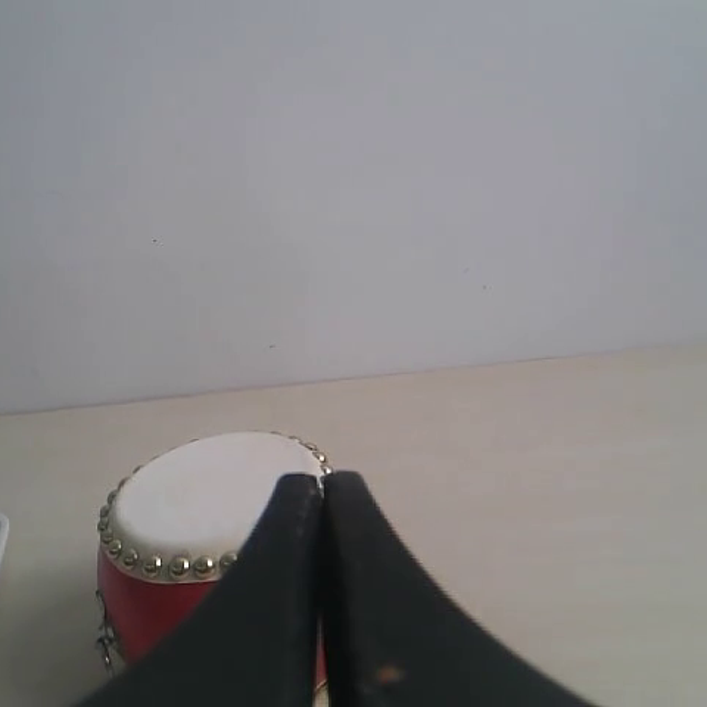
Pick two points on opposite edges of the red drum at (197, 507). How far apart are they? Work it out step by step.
Actual size ≈ 12.1 cm
Endpoints: (99, 598), (279, 433)
Size in the image = √((279 − 99)² + (598 − 433)²) = 244 px
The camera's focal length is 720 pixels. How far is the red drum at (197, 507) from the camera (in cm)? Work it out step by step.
Distance from the camera = focal length × actual size / size in the image = 720 × 12.1 / 244 = 35.7 cm
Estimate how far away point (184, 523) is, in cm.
33.5
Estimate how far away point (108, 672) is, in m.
0.39
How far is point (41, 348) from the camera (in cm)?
71.9
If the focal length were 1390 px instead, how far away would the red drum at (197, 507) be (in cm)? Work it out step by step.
Distance from the camera = focal length × actual size / size in the image = 1390 × 12.1 / 244 = 68.9 cm
